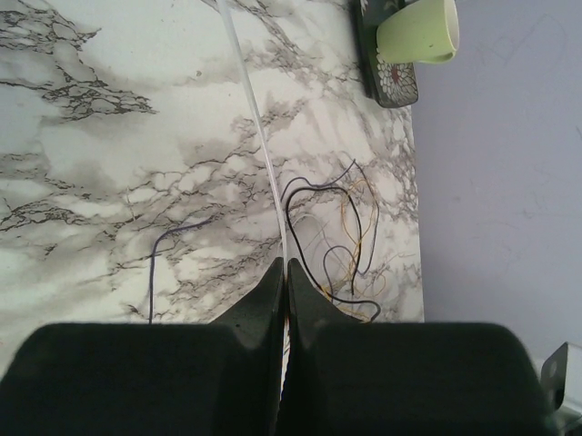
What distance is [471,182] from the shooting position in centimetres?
71.0

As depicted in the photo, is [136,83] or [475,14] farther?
[475,14]

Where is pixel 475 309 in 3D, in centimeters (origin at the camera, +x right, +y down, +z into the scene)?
(37.6, 18.4, 72.1)

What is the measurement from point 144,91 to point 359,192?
325 millimetres

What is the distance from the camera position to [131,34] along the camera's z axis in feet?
0.779

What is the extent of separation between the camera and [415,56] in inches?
21.05

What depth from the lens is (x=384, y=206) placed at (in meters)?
0.563

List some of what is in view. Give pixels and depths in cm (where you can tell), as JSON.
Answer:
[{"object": "wires", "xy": [287, 216]}, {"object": "white strip", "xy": [265, 145], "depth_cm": 34.1}]

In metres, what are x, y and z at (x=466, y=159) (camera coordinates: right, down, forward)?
(0.354, -0.121, 0.714)

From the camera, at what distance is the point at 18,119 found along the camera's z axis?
186 mm

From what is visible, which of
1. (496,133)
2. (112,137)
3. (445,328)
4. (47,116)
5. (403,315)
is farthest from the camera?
(496,133)

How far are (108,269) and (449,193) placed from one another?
68.7cm

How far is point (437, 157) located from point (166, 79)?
24.86 inches

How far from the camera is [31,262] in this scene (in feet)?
0.616

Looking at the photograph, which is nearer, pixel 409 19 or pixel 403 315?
pixel 409 19

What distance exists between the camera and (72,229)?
204 mm

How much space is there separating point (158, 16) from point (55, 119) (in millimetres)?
112

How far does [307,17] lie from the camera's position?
41.2cm
